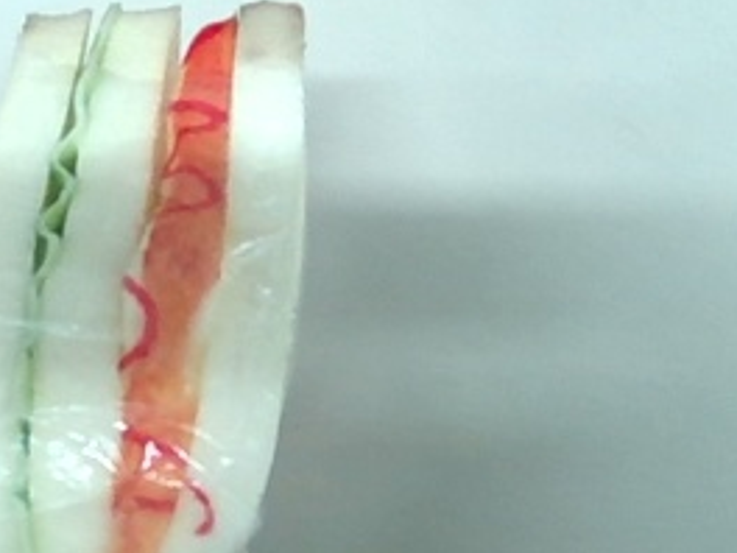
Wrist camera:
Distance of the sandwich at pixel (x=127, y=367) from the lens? 12.6 centimetres
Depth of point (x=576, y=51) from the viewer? 26.6 centimetres
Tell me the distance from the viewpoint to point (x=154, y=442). 12.3 centimetres
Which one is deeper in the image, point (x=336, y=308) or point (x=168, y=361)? Point (x=336, y=308)
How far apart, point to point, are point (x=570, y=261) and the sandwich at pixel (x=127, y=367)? 17.1 centimetres
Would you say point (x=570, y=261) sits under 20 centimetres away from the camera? No
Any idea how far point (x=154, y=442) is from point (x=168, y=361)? 1.0 centimetres
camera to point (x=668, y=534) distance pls 30.2 centimetres
